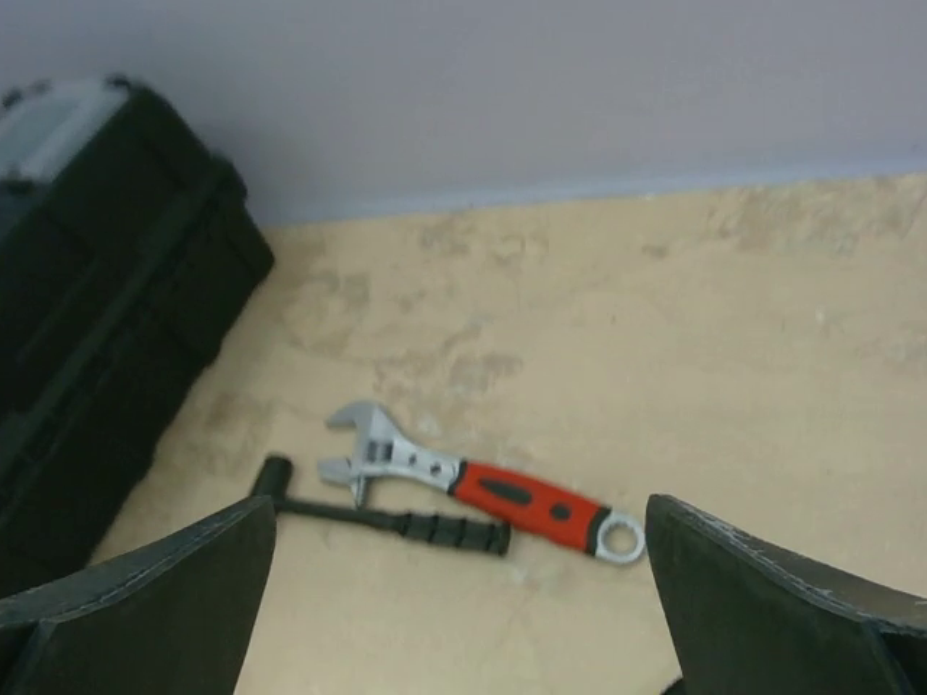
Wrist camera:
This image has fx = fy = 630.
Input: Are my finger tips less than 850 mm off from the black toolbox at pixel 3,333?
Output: yes
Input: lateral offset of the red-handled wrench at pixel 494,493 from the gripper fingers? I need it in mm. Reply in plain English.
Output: Maybe 23 mm right.
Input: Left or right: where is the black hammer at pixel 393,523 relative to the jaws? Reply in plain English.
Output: Going by the photo, left.
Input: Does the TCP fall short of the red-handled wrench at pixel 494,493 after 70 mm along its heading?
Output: yes
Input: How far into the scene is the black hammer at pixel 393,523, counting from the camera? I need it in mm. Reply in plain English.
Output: That's 432 mm.
